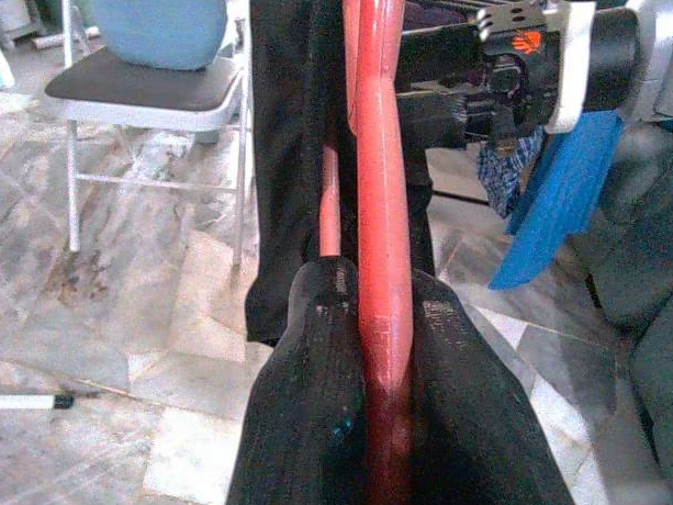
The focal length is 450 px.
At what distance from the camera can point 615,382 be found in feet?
3.532

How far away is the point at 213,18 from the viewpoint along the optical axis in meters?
0.984

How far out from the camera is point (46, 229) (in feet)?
3.827

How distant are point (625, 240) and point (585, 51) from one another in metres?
1.094

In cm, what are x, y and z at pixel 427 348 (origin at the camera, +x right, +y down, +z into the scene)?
(1.3, 1.4, 6.5)

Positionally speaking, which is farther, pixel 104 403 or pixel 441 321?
pixel 104 403

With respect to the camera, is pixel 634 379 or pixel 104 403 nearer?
pixel 104 403

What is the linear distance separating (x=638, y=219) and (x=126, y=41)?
1243mm

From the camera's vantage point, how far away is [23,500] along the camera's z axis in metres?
0.756

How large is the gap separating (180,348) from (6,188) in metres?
0.764

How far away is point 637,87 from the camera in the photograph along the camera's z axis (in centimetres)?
21.1

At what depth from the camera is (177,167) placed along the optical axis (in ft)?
4.689

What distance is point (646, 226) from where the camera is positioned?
1040mm

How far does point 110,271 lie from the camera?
1094 mm

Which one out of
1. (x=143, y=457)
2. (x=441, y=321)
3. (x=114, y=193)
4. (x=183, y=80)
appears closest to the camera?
(x=441, y=321)

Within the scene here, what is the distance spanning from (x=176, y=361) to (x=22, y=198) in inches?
28.07

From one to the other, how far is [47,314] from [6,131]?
2.694 ft

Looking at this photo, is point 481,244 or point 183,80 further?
point 481,244

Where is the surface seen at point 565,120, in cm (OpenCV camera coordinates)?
(10.9, -6.3, 21.3)

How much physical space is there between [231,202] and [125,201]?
29.1cm

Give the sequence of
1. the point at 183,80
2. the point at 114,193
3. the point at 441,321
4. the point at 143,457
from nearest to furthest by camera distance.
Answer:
the point at 441,321, the point at 143,457, the point at 183,80, the point at 114,193

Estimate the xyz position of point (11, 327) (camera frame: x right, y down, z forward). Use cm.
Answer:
(-69.2, 16.0, 96.5)

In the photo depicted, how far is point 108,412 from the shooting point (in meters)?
0.862
